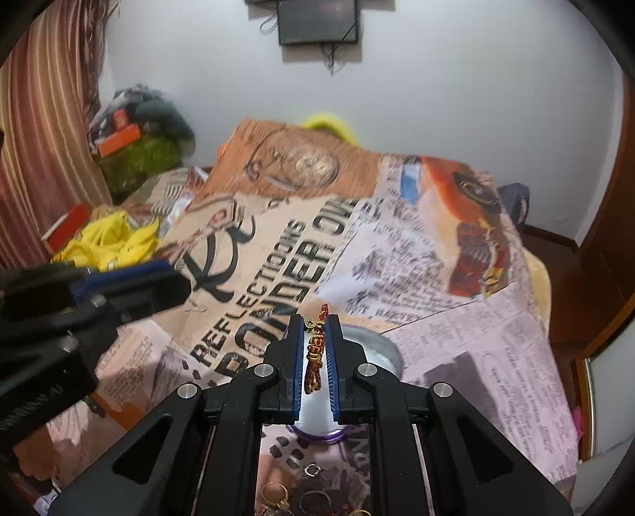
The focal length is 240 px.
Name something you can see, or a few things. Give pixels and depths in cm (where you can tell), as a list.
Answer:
- round metal bowl [383,349]: 18.0 cm
- printed bedspread [457,337]: 20.1 cm
- red-and-gold beaded bracelet [314,355]

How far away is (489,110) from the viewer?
83.1 cm

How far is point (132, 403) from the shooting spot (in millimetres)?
134

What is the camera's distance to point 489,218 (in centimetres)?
42.4

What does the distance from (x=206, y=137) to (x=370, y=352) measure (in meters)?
1.653

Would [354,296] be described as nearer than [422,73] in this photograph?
Yes

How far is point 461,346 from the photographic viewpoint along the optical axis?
0.632 feet

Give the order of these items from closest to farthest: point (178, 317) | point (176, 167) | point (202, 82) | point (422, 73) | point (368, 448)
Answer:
point (368, 448), point (178, 317), point (422, 73), point (202, 82), point (176, 167)

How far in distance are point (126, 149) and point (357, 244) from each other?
1.477 m

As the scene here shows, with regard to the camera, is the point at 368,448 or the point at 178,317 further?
the point at 178,317

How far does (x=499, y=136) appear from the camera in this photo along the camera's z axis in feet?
2.964

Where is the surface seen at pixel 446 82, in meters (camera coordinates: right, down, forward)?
(0.682, -0.893, 0.828)

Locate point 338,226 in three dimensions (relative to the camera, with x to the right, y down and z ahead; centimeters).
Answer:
(3.7, -4.6, 31.2)

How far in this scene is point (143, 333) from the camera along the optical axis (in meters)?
0.180

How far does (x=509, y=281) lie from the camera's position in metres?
0.263

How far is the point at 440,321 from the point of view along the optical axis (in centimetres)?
21.9

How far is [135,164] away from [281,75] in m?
0.984

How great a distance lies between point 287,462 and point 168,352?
0.136 metres
